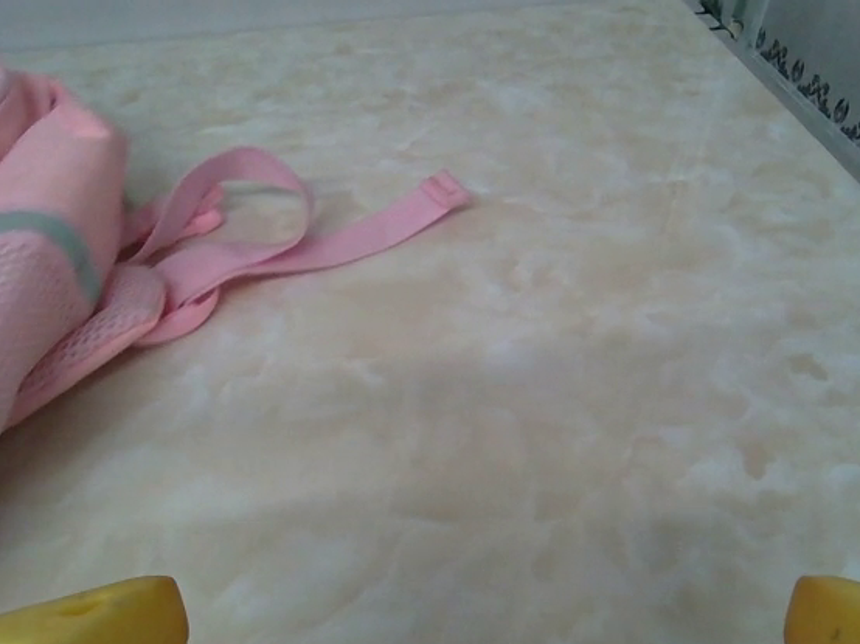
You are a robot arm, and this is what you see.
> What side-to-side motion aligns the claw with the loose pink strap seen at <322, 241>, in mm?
left 70 mm
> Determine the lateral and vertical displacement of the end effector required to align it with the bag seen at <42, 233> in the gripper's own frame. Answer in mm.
left 134 mm, up 33 mm
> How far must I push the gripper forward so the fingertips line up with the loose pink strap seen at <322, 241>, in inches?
approximately 7.7 in
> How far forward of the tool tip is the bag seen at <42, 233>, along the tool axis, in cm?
approximately 11.6 cm
